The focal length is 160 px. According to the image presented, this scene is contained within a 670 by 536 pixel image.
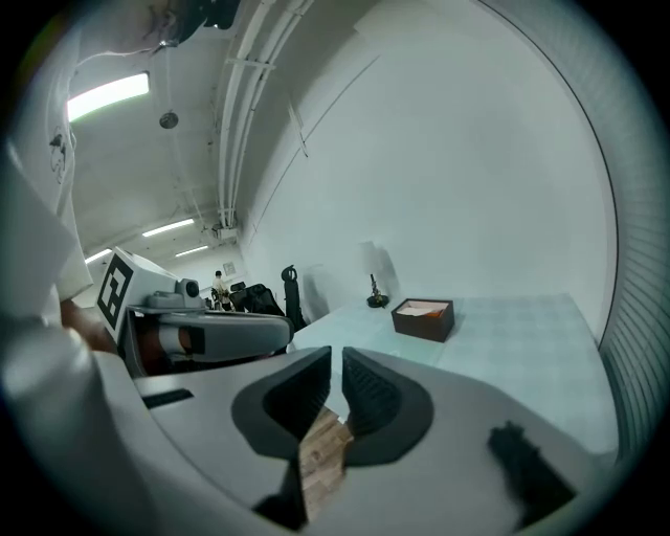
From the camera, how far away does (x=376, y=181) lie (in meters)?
0.823

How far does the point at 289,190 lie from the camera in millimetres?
1563

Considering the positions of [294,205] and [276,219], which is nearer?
[294,205]

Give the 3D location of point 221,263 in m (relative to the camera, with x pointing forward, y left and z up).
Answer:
(4.873, 4.028, 0.095)

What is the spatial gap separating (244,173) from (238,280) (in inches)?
150.77

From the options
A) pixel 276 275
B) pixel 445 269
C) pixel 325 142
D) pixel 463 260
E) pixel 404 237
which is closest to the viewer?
pixel 463 260

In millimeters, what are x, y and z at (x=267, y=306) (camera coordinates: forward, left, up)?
(2139, 982, -581)

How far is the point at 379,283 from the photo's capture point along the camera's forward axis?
102.2cm

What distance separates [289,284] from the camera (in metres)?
1.555

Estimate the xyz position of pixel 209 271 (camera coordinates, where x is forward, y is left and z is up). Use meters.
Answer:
(4.603, 4.325, -0.196)

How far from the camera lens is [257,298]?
2.041 meters

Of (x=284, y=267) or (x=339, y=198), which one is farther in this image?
(x=284, y=267)

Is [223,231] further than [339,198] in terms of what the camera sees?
Yes

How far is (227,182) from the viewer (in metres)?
2.070

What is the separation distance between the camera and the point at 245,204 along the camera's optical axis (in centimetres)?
306.5

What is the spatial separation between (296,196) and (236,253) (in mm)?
4941

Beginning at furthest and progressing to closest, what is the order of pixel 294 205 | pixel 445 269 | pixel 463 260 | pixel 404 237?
1. pixel 294 205
2. pixel 404 237
3. pixel 445 269
4. pixel 463 260

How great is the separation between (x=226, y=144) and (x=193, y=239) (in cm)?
413.5

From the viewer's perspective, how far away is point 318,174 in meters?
1.160

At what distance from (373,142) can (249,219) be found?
309.4cm

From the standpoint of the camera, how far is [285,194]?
1.648 m

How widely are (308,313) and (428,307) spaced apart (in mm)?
1739

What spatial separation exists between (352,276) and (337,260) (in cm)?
18.8
